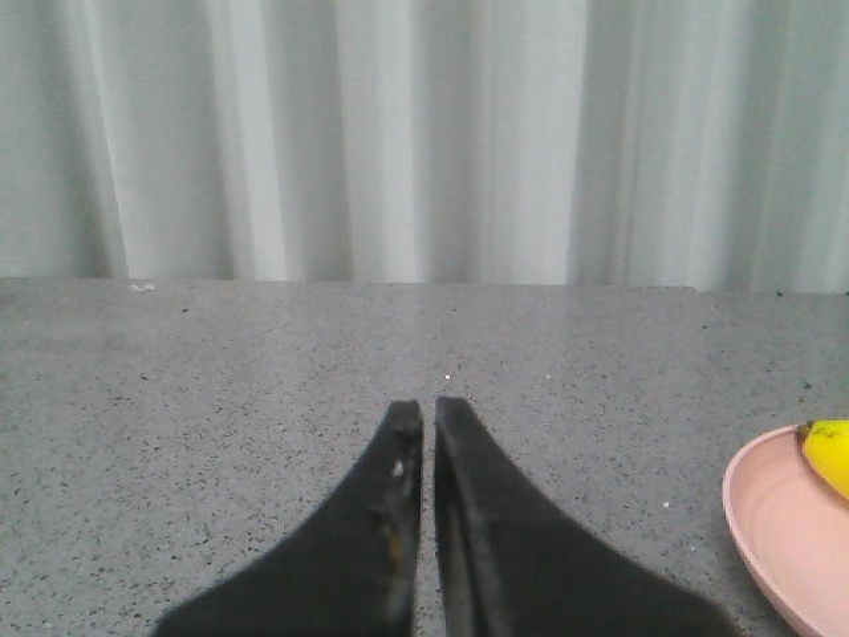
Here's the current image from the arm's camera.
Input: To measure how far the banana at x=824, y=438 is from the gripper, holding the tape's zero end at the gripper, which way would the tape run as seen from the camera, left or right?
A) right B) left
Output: A)
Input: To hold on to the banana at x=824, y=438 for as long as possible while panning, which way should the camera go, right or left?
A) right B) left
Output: A)
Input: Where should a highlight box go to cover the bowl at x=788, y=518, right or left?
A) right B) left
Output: A)
